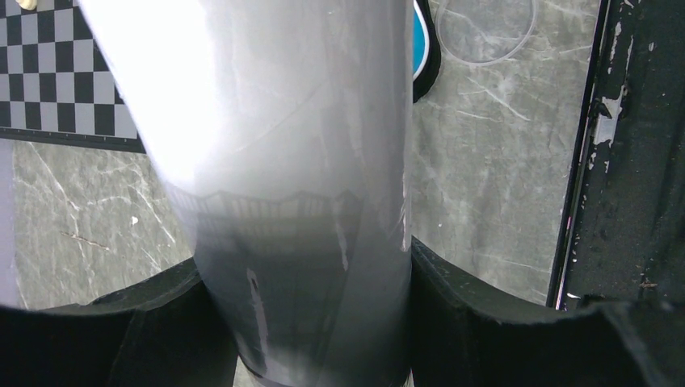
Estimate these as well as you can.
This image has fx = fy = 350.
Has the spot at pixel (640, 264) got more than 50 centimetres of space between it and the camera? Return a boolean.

False

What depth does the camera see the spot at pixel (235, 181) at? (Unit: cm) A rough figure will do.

6 centimetres

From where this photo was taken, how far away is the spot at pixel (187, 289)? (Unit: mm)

85 millimetres

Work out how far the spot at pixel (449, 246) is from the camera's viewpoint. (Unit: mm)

272 millimetres

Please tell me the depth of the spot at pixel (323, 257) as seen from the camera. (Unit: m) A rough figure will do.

0.07 metres

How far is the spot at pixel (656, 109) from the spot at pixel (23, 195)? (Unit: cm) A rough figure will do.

73 centimetres

